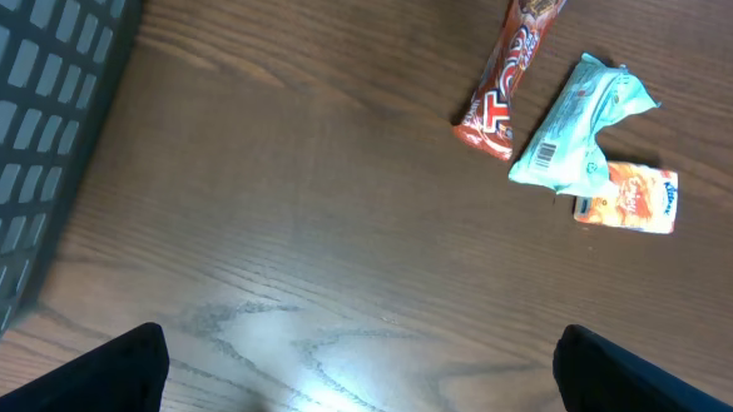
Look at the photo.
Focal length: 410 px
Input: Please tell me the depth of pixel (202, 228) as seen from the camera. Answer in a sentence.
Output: Pixel (202, 228) sits 35.4 centimeters from the camera.
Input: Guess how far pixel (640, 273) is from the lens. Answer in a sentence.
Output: From where the picture was taken, pixel (640, 273) is about 37.2 centimeters away.
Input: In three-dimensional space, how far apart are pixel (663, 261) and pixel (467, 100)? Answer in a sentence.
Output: Between pixel (663, 261) and pixel (467, 100), the distance is 23.2 centimeters.
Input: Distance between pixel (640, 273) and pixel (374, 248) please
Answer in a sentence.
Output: The vector from pixel (640, 273) to pixel (374, 248) has a length of 24.5 centimeters.
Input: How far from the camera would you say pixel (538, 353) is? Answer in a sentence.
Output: The camera is separated from pixel (538, 353) by 36.9 centimeters.
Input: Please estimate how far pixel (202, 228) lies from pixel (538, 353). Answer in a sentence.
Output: The direct distance between pixel (202, 228) and pixel (538, 353) works out to 32.0 centimeters.
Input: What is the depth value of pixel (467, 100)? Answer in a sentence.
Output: The distance between the lens and pixel (467, 100) is 36.4 centimeters.
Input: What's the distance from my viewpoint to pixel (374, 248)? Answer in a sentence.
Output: The distance between the lens and pixel (374, 248) is 36.1 centimeters.
